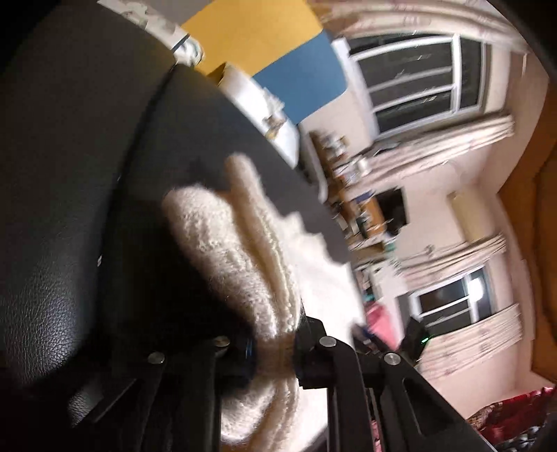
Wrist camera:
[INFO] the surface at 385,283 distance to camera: 2.663 m.
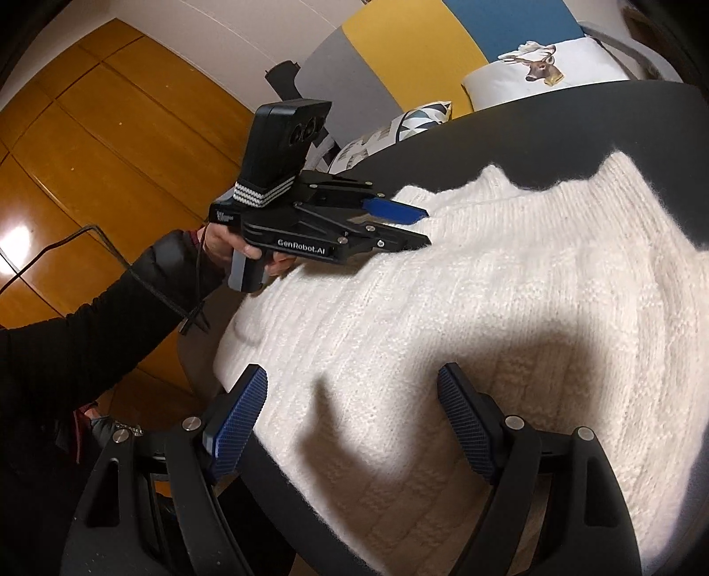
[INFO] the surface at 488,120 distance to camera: 0.261 m.
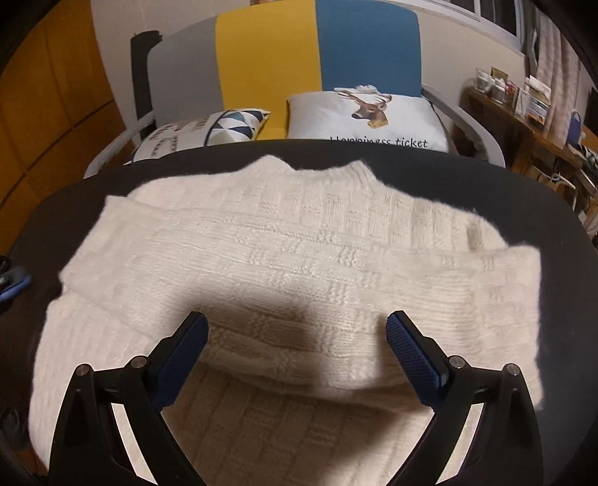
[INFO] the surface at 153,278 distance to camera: 0.156 m.
